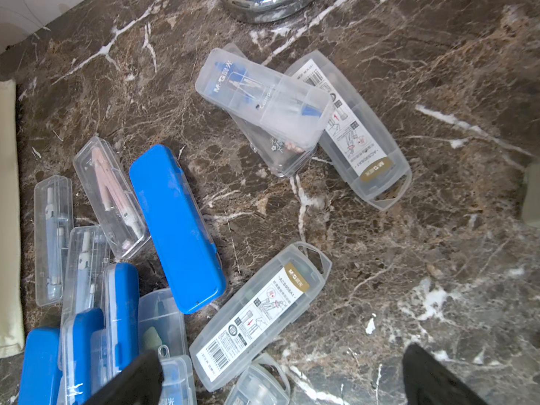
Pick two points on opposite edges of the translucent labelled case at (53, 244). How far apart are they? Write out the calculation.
True size ≈ 13.9 cm
Edges: (53, 175), (53, 303)
Size in pixels = 303 - 175 = 128 px
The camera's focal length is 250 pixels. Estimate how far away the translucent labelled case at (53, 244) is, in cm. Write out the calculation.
Depth = focal length × true size / size in pixels = 250 × 13.9 / 128 = 27.1 cm
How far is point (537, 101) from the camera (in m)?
0.176
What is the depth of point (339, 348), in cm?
19.3
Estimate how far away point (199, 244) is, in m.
0.222
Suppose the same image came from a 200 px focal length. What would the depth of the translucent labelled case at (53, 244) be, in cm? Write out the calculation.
Depth = focal length × true size / size in pixels = 200 × 13.9 / 128 = 21.7 cm
